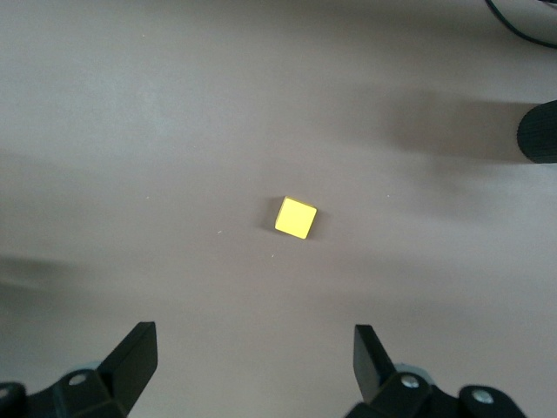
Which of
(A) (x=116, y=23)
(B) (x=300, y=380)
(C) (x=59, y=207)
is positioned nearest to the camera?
(A) (x=116, y=23)

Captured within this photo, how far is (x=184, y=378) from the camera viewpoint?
0.594 meters

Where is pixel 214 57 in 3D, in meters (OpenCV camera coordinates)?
(-0.104, -0.240, 0.527)

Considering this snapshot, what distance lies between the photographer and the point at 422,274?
0.573 m

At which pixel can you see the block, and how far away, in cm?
(295,219), 51.2 cm

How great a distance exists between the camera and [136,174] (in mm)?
549

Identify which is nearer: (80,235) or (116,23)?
(116,23)

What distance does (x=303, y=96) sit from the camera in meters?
0.535

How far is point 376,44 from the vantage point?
1.726 ft

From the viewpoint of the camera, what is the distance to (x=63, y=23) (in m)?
0.520

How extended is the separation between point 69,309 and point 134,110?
1.180ft

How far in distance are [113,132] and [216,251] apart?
9.99 inches

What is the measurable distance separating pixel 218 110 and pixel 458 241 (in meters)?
0.454

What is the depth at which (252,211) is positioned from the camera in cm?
55.8

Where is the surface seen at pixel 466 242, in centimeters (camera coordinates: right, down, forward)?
(31.5, 5.4, 56.6)

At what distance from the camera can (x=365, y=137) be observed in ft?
1.784

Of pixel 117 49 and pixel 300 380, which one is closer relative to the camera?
pixel 117 49

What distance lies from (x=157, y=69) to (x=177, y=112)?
0.074 meters
